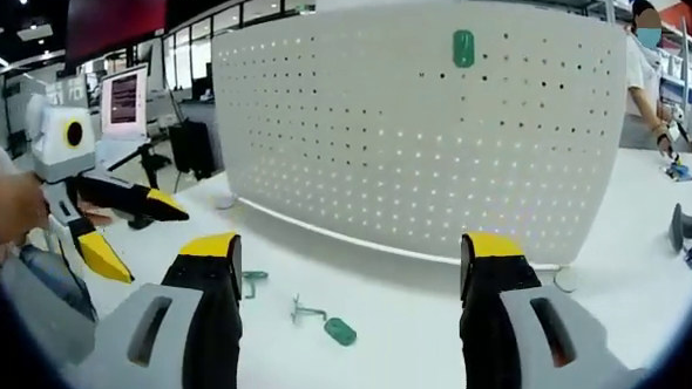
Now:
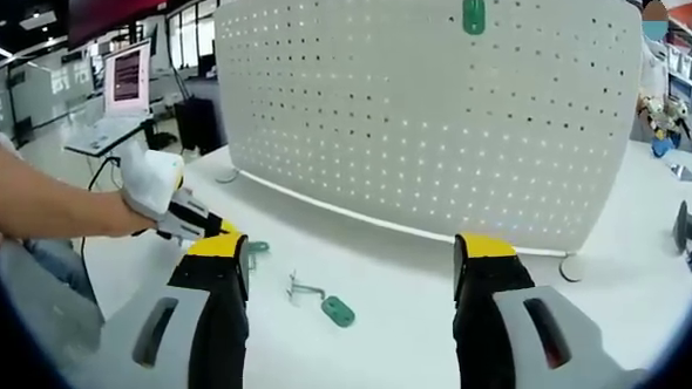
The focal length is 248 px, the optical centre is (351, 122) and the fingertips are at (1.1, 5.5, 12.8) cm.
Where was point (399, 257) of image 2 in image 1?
[396, 278]
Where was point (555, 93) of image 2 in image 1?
[542, 118]
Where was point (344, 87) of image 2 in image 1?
[340, 119]
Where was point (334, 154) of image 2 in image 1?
[332, 182]
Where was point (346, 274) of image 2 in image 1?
[347, 296]
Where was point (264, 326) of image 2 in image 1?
[267, 349]
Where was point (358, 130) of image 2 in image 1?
[354, 160]
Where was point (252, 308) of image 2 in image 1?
[256, 331]
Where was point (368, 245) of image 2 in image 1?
[367, 268]
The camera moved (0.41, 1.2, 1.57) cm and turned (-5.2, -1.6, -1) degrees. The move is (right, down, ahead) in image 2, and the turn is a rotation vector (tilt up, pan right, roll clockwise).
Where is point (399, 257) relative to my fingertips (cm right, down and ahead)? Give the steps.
Match in image 1: (396, 278)
Lens distortion: too large to triangulate
Depth ≈ 30.7 cm
Right of the camera ≈ 6.8 cm
Down from the camera ≈ 18.9 cm
Offset = (right, down, depth) - fingertips = (6.8, 18.9, 30.7) - (1.1, 5.5, 12.8) = (5.7, 13.4, 17.9) cm
Between the fingers? no
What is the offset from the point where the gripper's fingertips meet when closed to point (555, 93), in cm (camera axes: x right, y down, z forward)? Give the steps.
Match in image 1: (542, 118)
Lens distortion: too large to triangulate
Depth ≈ 20.8 cm
Right of the camera ≈ 23.0 cm
Down from the camera ≈ -3.3 cm
Offset = (right, down, depth) - fingertips = (23.0, -3.3, 20.8) - (1.1, 5.5, 12.8) = (21.9, -8.8, 8.0) cm
Between the fingers? no
